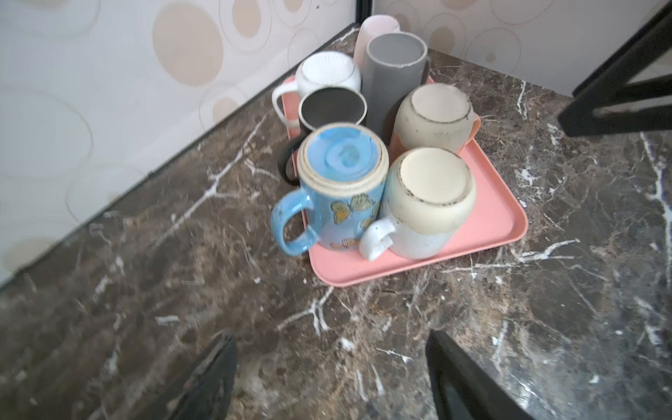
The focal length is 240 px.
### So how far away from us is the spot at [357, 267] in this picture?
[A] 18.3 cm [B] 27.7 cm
B

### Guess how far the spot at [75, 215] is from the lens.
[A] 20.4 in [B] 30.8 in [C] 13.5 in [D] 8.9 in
C

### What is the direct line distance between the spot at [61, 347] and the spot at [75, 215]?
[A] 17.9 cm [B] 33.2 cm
A

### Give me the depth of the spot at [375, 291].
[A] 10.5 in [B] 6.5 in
A

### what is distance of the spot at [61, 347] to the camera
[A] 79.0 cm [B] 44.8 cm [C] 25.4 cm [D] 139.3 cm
C

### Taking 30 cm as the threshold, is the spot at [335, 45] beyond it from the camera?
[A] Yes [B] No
A

